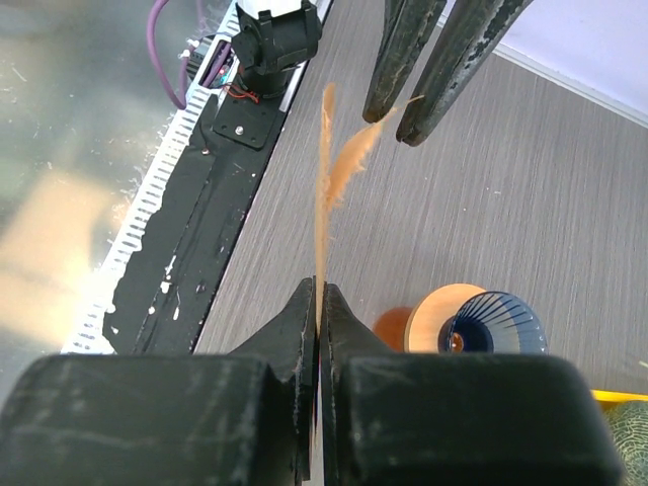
Please verify whether the lens is less than 50 centimetres from pixel column 600, row 98. Return a boolean. Answer: False
Please give distance of pixel column 540, row 116 from pixel column 143, row 343. Answer: About 68.0 centimetres.
is pixel column 360, row 333 closer than 5 centimetres to the camera
Return a boolean. Answer: False
depth of pixel column 540, row 116 relative to pixel column 68, row 37, how much more Answer: About 15.5 centimetres.
Say whether pixel column 143, row 343 is located less than 97 centimetres from the camera that shot this. Return a boolean. Answer: True
Which of pixel column 580, row 168 and pixel column 19, row 425 is at the greater distance from the camera? Answer: Pixel column 580, row 168.
Please give distance of pixel column 19, row 425 from pixel column 360, row 333. Answer: About 7.0 centimetres.
